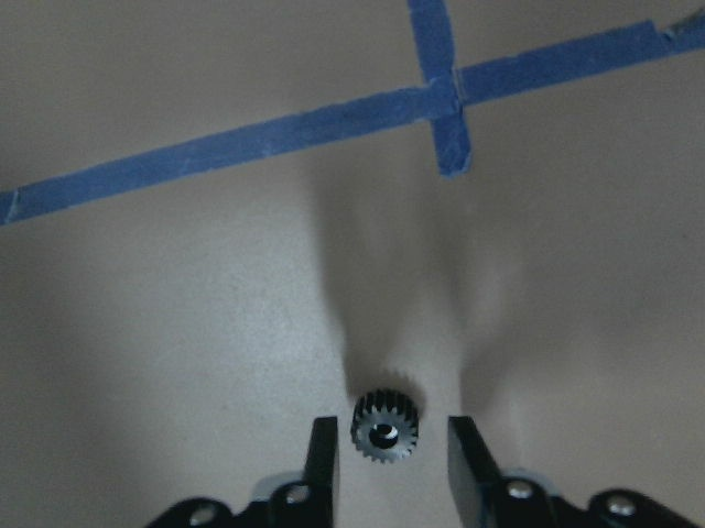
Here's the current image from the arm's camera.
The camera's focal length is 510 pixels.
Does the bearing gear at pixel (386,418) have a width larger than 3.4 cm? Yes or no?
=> No
